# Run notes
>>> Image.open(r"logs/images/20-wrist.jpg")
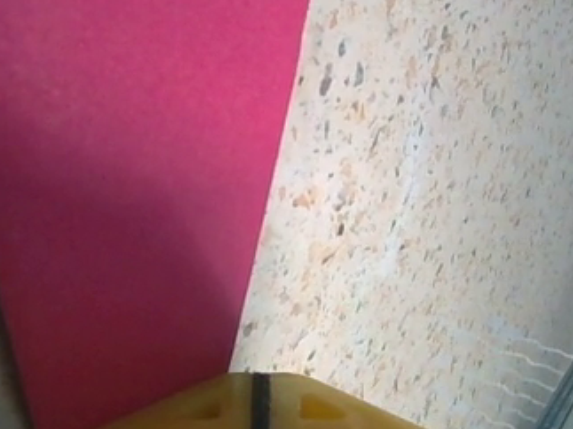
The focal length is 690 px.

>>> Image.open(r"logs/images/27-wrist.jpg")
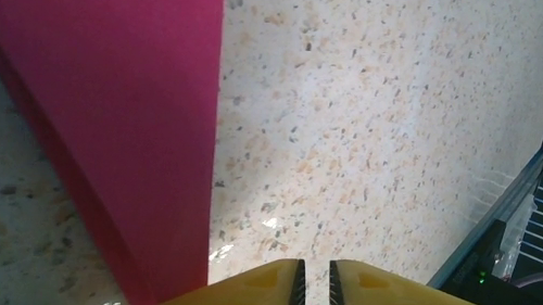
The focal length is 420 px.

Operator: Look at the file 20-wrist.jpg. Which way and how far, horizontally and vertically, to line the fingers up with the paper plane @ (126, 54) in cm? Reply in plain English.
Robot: You'd go 1 centimetre left and 5 centimetres up.
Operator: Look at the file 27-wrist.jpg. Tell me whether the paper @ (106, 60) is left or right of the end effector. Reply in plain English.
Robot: Left, I think.
